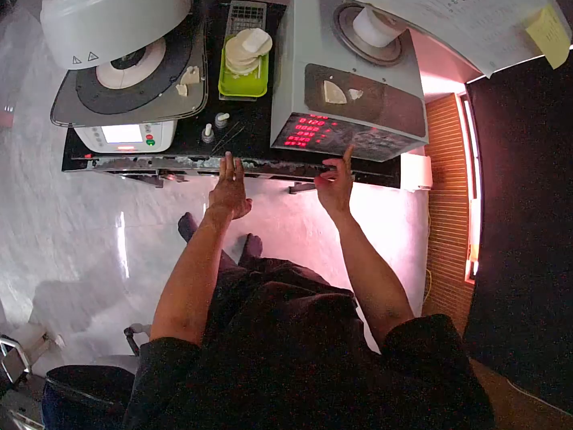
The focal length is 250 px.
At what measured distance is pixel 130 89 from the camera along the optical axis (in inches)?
14.66

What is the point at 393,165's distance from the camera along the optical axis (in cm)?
67.9

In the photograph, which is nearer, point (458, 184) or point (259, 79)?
point (259, 79)

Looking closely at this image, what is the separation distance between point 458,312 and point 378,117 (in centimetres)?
146.8

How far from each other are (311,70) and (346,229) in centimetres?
32.0

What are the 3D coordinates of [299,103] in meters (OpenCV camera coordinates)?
(0.024, -0.195, 0.399)

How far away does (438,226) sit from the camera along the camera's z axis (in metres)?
1.520

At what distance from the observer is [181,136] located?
55.2cm

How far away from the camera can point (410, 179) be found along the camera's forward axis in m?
1.497

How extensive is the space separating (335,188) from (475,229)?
134.1 cm

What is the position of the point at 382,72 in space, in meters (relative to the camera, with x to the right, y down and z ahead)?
(0.205, -0.302, 0.432)

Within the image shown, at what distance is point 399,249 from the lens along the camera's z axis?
5.177 feet

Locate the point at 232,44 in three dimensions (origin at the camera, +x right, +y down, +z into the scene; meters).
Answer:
(-0.108, -0.359, 0.416)

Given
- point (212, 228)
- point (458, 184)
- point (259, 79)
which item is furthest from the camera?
point (458, 184)

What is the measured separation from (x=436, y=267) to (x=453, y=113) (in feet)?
3.558

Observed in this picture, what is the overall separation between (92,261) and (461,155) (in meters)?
2.324

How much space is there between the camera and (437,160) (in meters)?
1.479

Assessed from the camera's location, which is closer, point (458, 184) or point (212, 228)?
point (212, 228)

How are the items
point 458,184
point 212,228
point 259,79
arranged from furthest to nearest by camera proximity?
1. point 458,184
2. point 259,79
3. point 212,228

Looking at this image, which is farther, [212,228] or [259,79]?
[259,79]

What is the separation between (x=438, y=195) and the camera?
5.006 feet

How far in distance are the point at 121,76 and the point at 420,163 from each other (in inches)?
66.80

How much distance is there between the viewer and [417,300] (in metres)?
1.601
